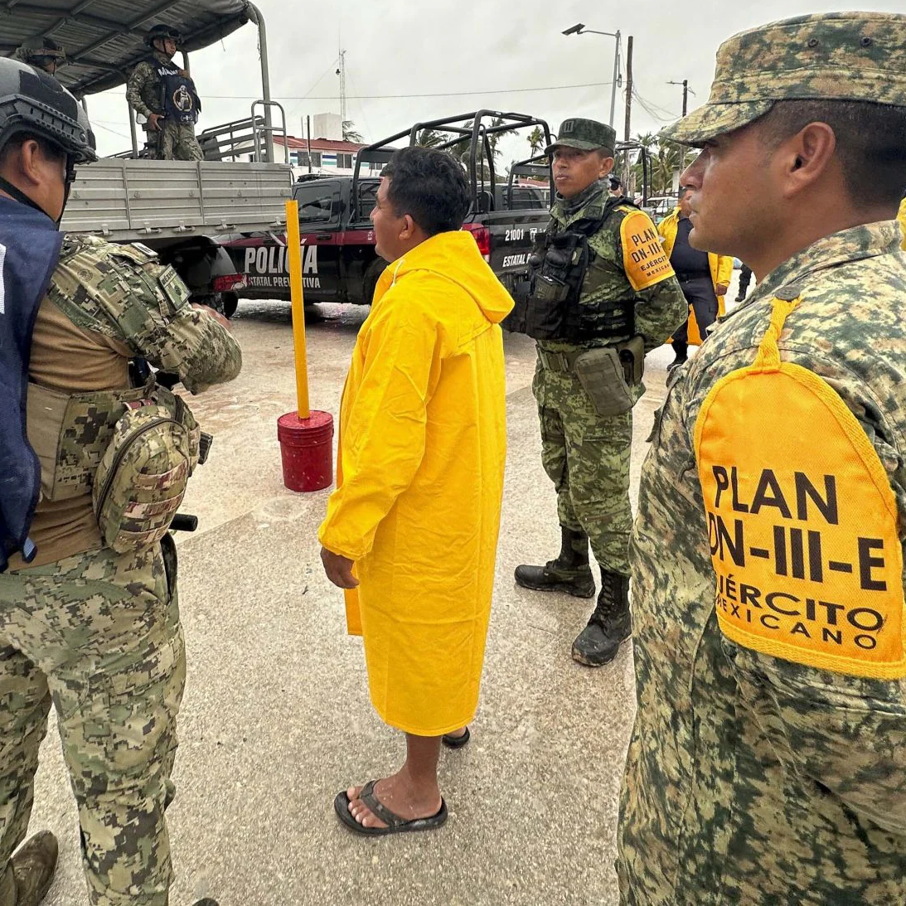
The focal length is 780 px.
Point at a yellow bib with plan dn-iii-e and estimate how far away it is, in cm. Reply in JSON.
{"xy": [801, 521], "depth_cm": 69.6}
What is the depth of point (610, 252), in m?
2.123
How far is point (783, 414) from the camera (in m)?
0.701
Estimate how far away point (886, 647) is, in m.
0.685
